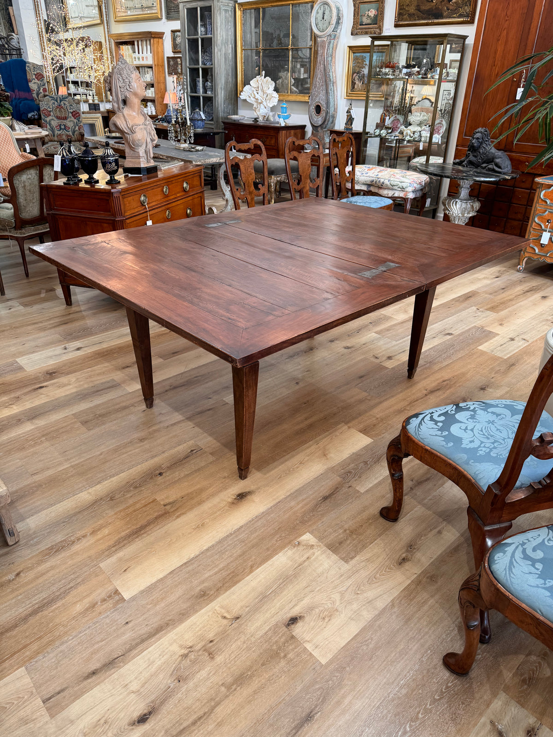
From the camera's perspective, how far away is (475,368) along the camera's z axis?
273 centimetres

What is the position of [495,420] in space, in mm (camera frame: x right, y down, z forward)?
(624, 148, 1450)

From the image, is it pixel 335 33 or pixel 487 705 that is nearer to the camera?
pixel 487 705

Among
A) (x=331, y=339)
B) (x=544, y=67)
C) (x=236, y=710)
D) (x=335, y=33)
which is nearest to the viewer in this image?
(x=236, y=710)

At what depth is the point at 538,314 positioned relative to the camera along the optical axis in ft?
11.1

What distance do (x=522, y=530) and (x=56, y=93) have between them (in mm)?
9765

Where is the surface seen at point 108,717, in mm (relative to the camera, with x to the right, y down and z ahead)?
(-393, 820, 1196)

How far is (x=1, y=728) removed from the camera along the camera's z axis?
1.17 metres

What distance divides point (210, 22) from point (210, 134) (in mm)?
1306

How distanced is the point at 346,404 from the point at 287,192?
5057 millimetres

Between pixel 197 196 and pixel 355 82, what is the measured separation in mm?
2767

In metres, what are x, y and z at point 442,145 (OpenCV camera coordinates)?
(1.54, -2.07, 4.71)

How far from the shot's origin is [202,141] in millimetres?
6770

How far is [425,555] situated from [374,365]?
1.25 m

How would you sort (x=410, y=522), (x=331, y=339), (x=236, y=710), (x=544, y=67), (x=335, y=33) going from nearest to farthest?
(x=236, y=710) → (x=410, y=522) → (x=331, y=339) → (x=544, y=67) → (x=335, y=33)

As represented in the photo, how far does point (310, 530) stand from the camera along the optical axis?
5.65 feet

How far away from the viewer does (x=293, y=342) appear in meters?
1.41

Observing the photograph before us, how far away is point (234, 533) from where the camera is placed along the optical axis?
171 centimetres

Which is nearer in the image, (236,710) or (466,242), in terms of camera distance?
(236,710)

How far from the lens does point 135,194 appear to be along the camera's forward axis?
307cm

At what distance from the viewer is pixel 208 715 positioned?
1.21 meters

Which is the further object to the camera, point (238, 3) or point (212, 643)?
point (238, 3)

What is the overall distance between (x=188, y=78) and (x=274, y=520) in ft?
23.1
